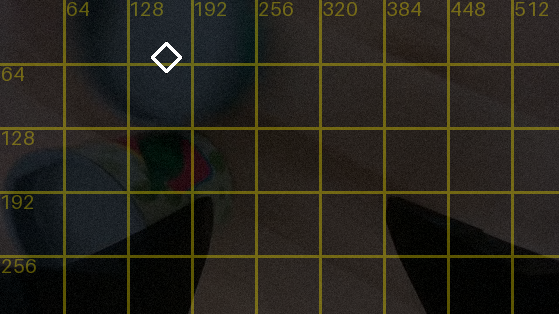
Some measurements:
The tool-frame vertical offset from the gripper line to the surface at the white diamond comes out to 0.054 m up.
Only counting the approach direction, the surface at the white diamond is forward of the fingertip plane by 0.012 m.
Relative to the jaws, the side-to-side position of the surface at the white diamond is 0.050 m left.
